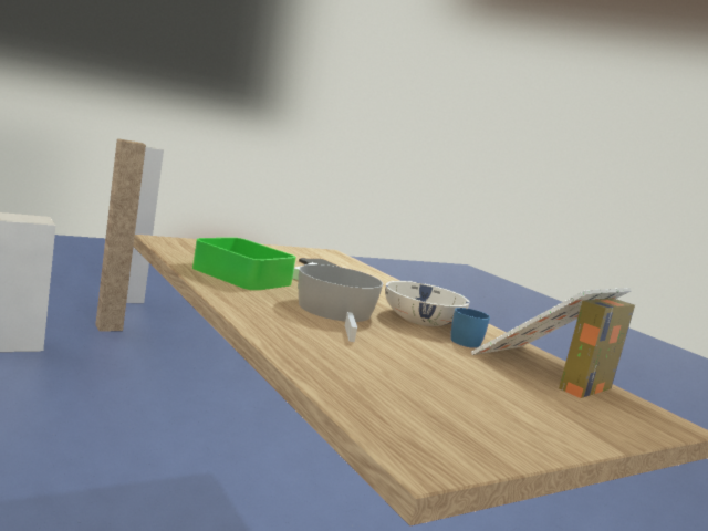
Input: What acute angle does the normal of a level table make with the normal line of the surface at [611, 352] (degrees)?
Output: 90
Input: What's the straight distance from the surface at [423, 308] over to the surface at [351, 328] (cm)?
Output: 16
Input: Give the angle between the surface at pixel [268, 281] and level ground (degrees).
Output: 90
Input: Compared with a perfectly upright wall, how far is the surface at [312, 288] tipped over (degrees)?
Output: 7
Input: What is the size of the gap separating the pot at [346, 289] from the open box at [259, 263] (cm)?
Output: 6
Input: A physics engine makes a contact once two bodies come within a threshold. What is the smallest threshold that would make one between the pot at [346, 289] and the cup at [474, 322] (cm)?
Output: 12
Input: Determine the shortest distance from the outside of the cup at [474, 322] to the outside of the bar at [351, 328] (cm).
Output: 17
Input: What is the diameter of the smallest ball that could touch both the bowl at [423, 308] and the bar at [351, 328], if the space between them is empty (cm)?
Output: 10
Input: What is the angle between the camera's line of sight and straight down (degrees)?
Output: 79
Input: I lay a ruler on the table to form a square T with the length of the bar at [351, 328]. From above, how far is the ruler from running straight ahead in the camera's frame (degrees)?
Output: 84
